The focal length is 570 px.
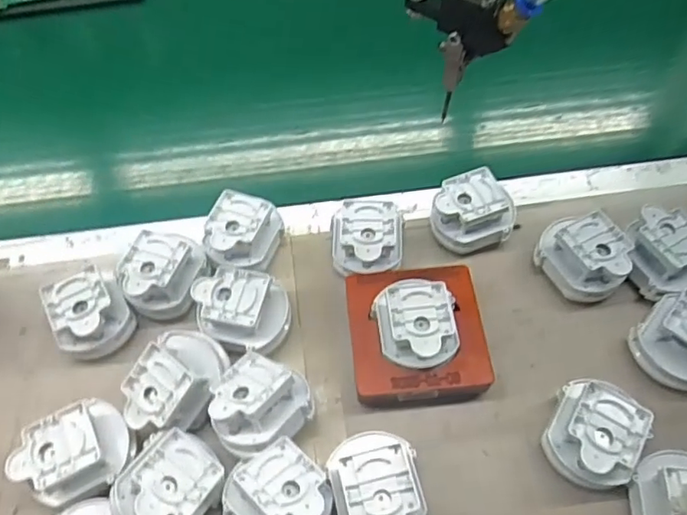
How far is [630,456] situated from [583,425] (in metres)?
0.032

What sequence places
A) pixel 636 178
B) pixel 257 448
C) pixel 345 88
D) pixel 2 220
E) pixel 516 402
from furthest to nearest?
pixel 345 88
pixel 2 220
pixel 636 178
pixel 516 402
pixel 257 448

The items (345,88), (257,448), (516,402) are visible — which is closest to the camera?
(257,448)

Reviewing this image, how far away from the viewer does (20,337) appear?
0.462 metres

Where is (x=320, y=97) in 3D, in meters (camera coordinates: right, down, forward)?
(-0.043, -0.296, 1.052)

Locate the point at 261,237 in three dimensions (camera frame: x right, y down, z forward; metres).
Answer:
(-0.069, -0.017, 0.477)

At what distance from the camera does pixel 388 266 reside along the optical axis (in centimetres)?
46.2

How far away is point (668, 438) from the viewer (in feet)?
1.373

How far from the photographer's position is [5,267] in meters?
0.496

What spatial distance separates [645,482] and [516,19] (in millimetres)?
302

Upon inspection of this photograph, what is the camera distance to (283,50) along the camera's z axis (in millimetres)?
993

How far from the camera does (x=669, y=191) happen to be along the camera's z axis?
508 millimetres

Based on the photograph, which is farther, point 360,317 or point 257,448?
point 360,317

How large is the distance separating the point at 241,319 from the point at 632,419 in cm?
27.4

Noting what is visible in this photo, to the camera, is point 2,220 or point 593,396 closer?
point 593,396

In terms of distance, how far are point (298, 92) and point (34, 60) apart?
1.431ft

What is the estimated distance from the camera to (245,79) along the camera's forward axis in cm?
105.3

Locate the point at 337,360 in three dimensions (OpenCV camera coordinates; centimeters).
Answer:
(-0.5, 8.1, 44.6)

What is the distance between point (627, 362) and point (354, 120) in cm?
74.9

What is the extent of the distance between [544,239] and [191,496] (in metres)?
0.325

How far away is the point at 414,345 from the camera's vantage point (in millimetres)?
396

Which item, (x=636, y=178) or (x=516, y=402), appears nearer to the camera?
(x=516, y=402)

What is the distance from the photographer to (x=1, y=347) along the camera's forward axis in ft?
1.503
